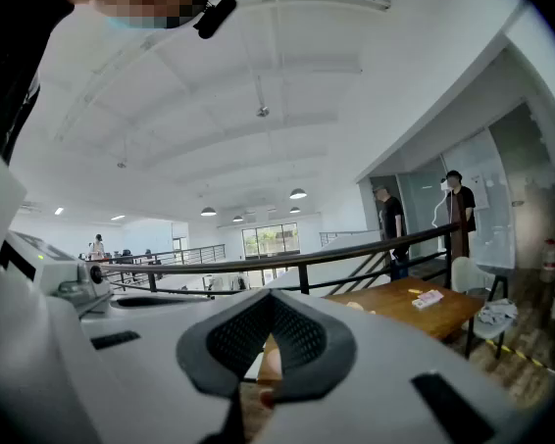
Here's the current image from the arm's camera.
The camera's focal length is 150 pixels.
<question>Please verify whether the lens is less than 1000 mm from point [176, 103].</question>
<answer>no</answer>
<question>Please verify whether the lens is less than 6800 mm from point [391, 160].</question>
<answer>yes</answer>
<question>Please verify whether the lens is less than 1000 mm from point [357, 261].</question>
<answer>no</answer>
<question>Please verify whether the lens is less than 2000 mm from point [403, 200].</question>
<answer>no</answer>
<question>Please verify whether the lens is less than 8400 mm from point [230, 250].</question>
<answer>yes</answer>
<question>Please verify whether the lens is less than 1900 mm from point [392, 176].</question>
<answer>no</answer>
